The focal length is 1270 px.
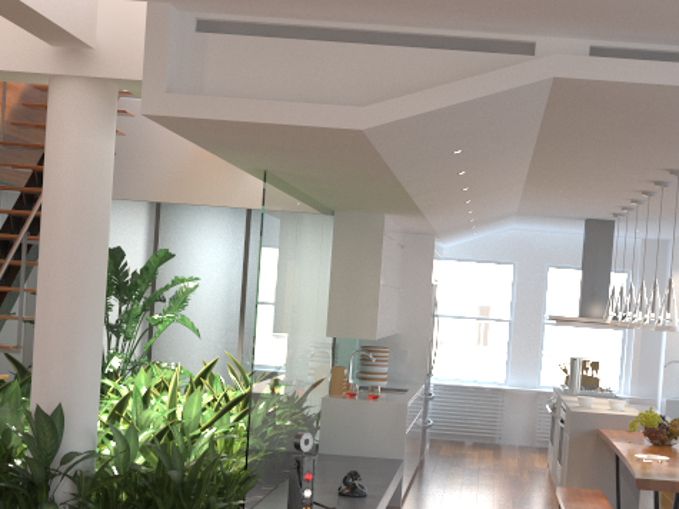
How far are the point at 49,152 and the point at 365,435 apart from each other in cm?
422

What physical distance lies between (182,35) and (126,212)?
5.66m

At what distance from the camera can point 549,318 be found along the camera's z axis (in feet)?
38.8

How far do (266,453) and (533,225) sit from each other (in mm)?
6777

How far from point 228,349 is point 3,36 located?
4687mm

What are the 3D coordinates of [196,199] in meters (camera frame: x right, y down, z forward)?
(-1.16, -0.44, 10.66)

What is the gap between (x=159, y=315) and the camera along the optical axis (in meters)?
9.92

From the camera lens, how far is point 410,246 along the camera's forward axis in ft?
40.6

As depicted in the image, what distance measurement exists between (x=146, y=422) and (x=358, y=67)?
9.49 feet

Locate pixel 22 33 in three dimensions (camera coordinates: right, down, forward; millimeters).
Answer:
(-1511, -1050, 6401)

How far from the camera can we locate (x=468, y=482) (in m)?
11.3

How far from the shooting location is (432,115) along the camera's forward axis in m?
5.14

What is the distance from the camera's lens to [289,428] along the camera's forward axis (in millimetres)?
8415

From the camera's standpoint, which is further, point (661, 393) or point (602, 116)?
point (661, 393)

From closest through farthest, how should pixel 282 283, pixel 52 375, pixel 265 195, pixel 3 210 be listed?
pixel 52 375 < pixel 265 195 < pixel 282 283 < pixel 3 210

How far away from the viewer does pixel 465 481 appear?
11430 millimetres

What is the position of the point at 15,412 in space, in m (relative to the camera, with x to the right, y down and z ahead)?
(-1.62, 0.80, 6.52)

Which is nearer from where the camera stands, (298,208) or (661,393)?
(298,208)

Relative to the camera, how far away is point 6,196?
9.96m

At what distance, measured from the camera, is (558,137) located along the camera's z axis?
669cm

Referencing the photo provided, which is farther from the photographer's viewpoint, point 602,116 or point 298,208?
point 298,208

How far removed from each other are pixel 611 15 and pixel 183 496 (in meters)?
3.08

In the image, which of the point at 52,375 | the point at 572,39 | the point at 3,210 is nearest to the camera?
the point at 572,39
